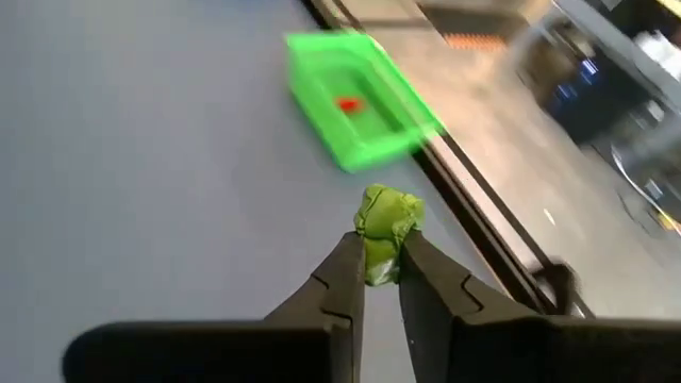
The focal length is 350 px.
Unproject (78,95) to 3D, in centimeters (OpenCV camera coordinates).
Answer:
(-22.9, -8.4, 29.9)

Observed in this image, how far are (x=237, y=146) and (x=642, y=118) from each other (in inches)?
111.31

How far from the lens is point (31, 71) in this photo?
0.969 ft

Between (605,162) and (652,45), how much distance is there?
771mm

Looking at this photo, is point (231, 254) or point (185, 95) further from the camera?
point (185, 95)

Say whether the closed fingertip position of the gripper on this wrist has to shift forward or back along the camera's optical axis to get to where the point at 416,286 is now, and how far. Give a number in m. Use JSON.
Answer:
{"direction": "back", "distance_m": 0.028}

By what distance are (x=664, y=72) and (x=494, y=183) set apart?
136.0cm

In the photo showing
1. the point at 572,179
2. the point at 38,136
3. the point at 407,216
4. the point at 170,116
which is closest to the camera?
the point at 407,216

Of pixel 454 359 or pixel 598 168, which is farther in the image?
pixel 598 168

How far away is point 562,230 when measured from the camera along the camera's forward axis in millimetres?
1859

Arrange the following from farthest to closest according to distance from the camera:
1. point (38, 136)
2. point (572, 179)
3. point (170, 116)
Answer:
point (572, 179) → point (170, 116) → point (38, 136)

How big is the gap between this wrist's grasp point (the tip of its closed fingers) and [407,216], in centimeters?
1.5

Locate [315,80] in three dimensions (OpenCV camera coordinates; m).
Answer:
(-0.025, -0.109, 0.342)

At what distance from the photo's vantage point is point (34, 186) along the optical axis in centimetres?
24.9

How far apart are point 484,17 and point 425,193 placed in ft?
11.006

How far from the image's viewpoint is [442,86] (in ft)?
7.236

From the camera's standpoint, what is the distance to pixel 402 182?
0.387m

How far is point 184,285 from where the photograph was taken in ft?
0.821

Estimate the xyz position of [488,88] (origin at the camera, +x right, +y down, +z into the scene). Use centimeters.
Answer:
(104.1, -71.7, 241.4)

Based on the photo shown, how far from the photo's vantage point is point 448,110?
6.821ft

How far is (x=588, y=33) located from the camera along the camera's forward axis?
242.0cm

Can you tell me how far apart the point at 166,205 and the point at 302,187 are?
11.9 cm

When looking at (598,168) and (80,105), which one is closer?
(80,105)

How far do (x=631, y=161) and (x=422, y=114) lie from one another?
271.0 cm

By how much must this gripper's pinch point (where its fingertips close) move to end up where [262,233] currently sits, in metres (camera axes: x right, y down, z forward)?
(-0.077, 0.017, 0.185)

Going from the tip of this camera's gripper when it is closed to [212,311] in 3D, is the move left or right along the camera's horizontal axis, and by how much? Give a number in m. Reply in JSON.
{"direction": "left", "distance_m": 0.103}

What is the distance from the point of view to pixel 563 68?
2.530 m
